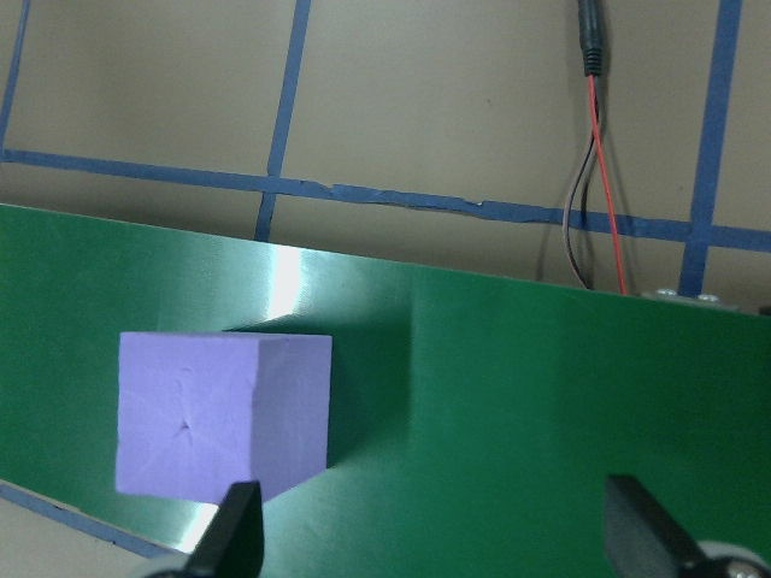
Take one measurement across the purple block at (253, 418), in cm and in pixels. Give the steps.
True size ≈ 8.3 cm
Edge pixels: (117, 415), (328, 421)
Apparent size = √((328 - 117)² + (421 - 415)²) = 211 px
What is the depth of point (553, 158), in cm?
29.1
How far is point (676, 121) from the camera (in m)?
0.27
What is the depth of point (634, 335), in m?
0.21
